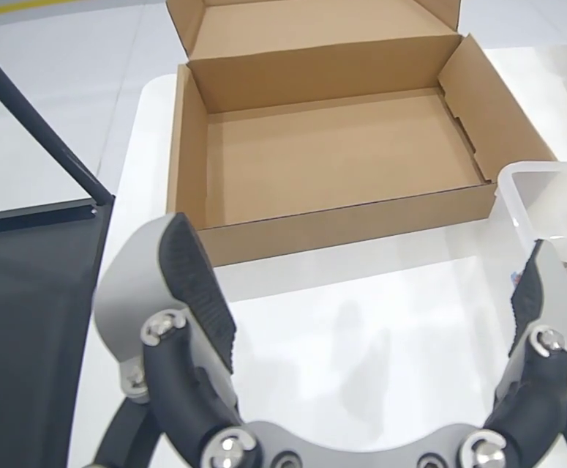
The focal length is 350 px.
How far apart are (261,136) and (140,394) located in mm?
351

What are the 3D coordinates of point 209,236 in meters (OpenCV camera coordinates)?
(-0.058, 0.002, 0.289)

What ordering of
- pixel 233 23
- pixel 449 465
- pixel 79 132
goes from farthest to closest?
pixel 79 132
pixel 233 23
pixel 449 465

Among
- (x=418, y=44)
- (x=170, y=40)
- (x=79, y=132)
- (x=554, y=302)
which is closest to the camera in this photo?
(x=554, y=302)

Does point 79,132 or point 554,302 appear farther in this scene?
point 79,132

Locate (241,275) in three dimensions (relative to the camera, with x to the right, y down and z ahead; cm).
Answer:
(-3.7, 3.7, 32.4)

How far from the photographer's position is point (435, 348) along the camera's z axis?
0.271 m

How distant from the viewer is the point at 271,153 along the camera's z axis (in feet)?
1.290

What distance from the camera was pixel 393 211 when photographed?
296mm

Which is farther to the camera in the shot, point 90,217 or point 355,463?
point 90,217

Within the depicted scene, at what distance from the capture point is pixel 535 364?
0.070m

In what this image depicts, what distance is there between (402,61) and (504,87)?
0.434 ft

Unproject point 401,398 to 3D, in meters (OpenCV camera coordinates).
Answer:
(0.089, 0.126, 0.257)

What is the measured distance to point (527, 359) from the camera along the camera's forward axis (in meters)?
0.072

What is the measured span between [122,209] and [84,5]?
207.3 centimetres

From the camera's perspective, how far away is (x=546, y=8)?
5.166 ft

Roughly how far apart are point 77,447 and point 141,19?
6.536ft

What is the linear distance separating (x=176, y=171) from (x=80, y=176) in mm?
270

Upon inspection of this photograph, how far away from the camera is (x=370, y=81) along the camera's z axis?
0.421 metres

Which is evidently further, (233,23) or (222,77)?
(233,23)

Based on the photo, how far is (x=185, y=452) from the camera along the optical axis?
0.072m

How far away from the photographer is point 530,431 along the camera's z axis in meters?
0.060

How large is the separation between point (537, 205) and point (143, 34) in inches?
75.19
